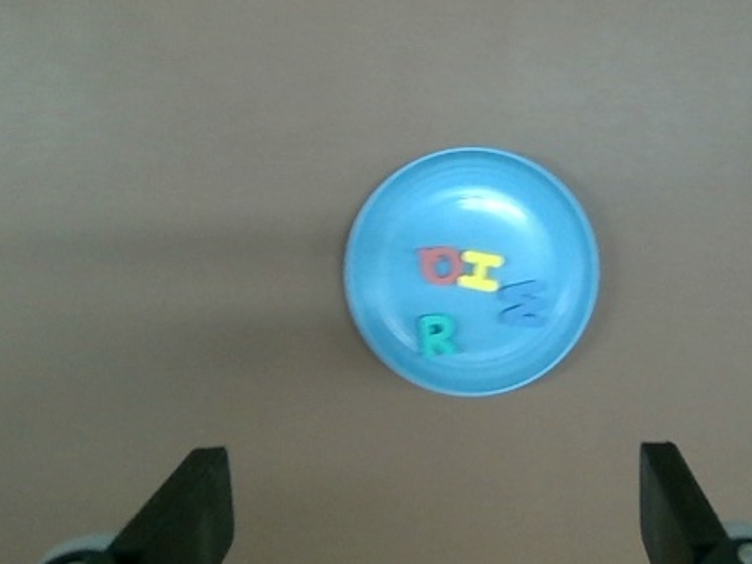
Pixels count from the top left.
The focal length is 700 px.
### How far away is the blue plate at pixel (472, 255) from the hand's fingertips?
Roughly 39.8cm

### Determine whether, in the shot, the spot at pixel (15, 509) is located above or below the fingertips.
Below

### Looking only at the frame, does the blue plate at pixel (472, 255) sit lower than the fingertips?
No

